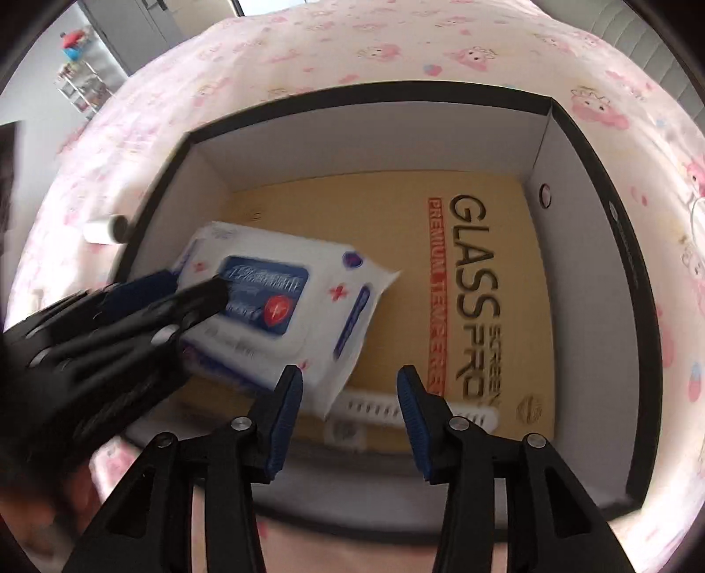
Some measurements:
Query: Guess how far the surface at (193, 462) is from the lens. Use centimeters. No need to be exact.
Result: The surface at (193, 462) sits about 6 centimeters away.
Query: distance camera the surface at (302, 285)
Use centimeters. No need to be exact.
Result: Roughly 15 centimeters from the viewpoint.
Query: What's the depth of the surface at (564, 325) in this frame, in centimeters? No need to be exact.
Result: Its depth is about 13 centimeters.
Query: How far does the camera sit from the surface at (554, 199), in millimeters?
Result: Roughly 145 millimeters.
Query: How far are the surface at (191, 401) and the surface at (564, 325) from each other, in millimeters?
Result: ~273 millimeters
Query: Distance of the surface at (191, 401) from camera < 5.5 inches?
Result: No
